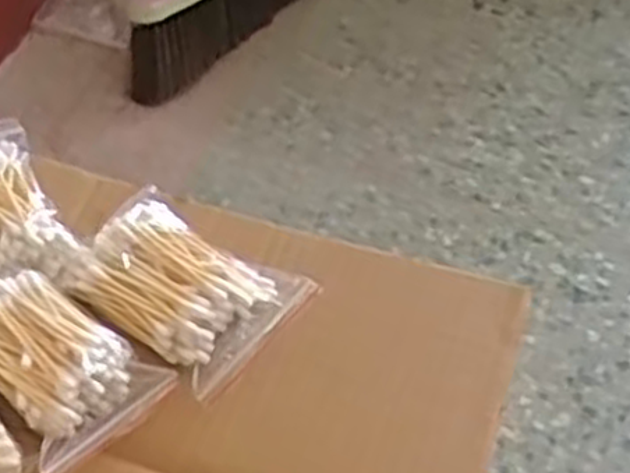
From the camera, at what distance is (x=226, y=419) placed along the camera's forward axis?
44.2cm

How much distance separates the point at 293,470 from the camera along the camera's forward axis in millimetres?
429

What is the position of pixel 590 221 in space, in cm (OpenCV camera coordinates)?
(32.5, -1.8, 121.0)

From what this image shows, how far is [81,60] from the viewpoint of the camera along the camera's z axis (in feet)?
4.348

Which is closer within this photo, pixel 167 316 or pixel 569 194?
pixel 167 316

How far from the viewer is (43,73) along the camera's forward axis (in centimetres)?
129.8

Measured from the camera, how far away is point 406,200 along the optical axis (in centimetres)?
120.1

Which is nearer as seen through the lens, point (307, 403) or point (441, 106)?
point (307, 403)

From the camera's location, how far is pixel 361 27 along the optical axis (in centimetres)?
142.6

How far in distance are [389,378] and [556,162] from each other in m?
0.870

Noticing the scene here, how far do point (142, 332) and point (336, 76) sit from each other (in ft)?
3.068

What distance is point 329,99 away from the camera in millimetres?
1314

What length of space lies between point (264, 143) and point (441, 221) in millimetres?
237

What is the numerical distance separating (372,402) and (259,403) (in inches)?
1.99

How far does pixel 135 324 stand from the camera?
0.457 metres

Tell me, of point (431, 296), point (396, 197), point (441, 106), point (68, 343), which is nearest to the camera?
point (68, 343)

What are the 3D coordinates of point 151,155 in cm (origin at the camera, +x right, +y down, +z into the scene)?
(-19.5, -9.6, 119.8)

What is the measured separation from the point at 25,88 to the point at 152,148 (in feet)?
0.645

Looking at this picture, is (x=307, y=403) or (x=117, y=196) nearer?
(x=307, y=403)

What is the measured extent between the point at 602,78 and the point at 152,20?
0.629 meters

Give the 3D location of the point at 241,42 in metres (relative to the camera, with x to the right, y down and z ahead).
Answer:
(-0.098, -0.259, 1.360)

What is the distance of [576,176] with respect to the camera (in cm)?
126.3

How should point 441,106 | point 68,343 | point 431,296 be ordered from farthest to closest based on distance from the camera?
point 441,106, point 431,296, point 68,343
